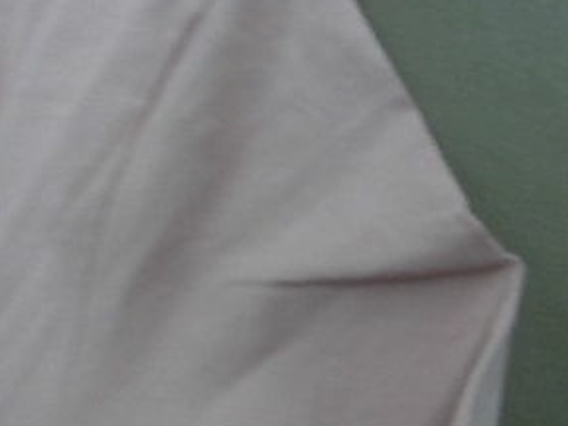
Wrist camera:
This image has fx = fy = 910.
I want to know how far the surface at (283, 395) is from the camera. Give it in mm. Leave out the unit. 218
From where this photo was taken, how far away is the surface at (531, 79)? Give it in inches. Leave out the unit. 8.5
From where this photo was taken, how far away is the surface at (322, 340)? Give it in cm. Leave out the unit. 21.8
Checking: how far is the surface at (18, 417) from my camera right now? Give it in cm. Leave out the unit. 22.8
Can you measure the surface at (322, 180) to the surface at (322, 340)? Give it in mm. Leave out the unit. 38
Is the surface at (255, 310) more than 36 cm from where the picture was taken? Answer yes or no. no
